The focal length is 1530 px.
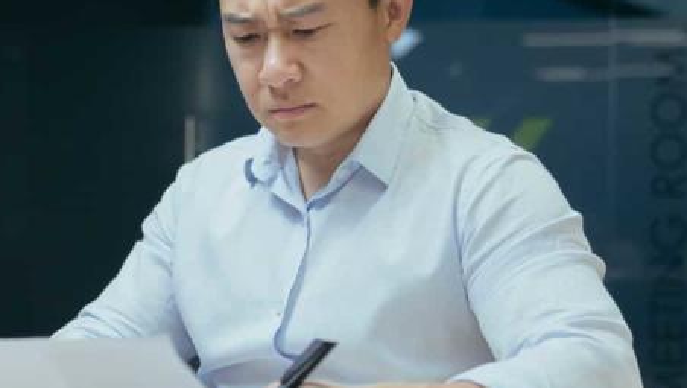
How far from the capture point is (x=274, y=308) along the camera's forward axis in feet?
6.48

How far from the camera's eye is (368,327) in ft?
6.30

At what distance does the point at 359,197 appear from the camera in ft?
6.58

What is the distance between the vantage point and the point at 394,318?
1918mm

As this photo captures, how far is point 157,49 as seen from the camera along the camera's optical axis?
466 centimetres

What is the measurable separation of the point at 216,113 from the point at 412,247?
2.75m

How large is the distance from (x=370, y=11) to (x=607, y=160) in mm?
2627

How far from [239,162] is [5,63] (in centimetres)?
274

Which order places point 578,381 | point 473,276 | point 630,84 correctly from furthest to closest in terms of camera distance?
1. point 630,84
2. point 473,276
3. point 578,381

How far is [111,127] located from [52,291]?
55cm

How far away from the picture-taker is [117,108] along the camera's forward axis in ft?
15.4

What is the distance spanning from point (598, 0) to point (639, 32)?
0.15 metres

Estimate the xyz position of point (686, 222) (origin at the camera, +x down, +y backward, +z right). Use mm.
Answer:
(86, -4566, 1003)

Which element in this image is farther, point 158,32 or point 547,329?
point 158,32

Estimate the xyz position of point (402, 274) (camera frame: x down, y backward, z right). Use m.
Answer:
(0.10, -1.92, 0.07)

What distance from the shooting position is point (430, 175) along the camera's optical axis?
1.98 meters

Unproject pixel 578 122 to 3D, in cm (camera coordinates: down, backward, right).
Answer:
(-21, -454, 69)

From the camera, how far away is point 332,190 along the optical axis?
200 centimetres

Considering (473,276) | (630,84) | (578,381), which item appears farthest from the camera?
(630,84)

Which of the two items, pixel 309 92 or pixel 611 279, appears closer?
pixel 309 92

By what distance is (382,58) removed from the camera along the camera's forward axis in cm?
204

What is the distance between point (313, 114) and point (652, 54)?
9.12 ft

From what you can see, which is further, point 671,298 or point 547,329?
point 671,298
